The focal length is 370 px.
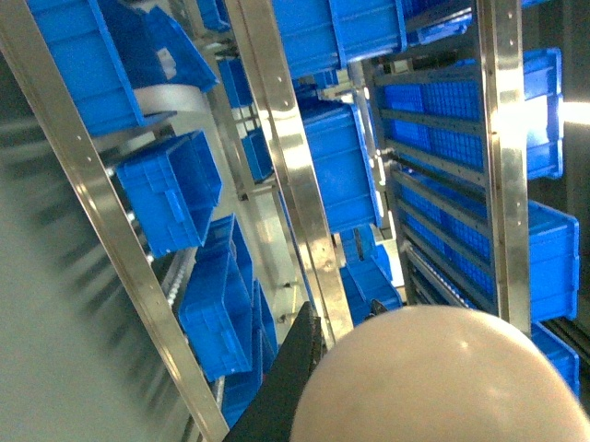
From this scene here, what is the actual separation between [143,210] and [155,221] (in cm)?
4.8

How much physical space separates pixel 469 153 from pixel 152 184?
0.981 m

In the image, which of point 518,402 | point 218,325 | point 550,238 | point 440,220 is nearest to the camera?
point 518,402

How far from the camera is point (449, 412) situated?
0.200 ft

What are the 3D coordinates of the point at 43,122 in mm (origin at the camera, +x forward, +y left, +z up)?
(908, 639, 265)

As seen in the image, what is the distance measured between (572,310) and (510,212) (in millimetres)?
410

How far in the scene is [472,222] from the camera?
118.5 cm

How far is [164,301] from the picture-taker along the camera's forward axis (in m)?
1.129

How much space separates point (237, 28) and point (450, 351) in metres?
0.919

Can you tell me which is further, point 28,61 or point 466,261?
point 466,261

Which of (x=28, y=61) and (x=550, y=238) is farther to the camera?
(x=550, y=238)

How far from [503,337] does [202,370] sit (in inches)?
54.53

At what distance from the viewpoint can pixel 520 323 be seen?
1127 millimetres

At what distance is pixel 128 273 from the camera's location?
1.093 metres

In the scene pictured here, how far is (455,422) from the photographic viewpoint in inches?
2.37

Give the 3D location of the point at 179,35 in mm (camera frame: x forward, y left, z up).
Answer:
(1336, 450, 706)

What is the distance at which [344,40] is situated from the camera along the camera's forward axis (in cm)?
88.7

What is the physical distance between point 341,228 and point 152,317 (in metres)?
0.649

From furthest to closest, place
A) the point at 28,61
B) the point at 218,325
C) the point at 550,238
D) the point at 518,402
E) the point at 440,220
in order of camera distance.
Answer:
the point at 440,220 > the point at 218,325 > the point at 550,238 > the point at 28,61 > the point at 518,402

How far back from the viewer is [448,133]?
4.184 ft

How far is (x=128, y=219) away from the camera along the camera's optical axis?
1044 mm

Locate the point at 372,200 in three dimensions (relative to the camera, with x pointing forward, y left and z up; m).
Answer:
(0.990, -0.183, 0.080)
